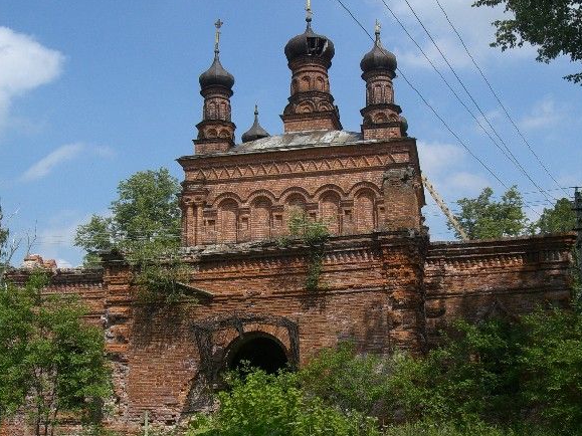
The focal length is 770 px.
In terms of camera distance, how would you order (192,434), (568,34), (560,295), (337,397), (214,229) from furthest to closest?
1. (214,229)
2. (560,295)
3. (337,397)
4. (568,34)
5. (192,434)

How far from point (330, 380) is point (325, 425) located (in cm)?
447

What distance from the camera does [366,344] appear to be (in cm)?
1516

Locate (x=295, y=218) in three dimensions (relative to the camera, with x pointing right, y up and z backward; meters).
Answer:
(0.14, -0.02, -26.46)

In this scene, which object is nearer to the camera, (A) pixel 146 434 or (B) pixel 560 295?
(A) pixel 146 434

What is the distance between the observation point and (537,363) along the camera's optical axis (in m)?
13.9

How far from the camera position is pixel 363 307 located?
15.4 m

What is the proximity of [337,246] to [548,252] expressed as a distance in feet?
18.6

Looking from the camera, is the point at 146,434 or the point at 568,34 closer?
the point at 568,34

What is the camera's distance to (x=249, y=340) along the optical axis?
53.2 feet

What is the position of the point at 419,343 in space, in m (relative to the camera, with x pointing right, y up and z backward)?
(2.55, -2.48, -15.16)

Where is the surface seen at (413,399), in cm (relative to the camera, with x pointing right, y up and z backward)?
(230, -340, -1434)

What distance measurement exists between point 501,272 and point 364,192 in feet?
39.0

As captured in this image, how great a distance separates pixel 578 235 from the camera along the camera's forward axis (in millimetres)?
17940

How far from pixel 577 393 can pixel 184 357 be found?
7720 mm

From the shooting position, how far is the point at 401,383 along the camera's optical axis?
1420 cm

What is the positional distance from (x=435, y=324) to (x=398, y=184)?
3.55 metres

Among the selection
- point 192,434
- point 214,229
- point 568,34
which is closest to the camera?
point 192,434

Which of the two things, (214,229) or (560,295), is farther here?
(214,229)

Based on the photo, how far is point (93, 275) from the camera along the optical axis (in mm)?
21039

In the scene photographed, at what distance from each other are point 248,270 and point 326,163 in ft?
47.6

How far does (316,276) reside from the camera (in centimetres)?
1569

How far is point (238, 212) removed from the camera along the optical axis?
101ft
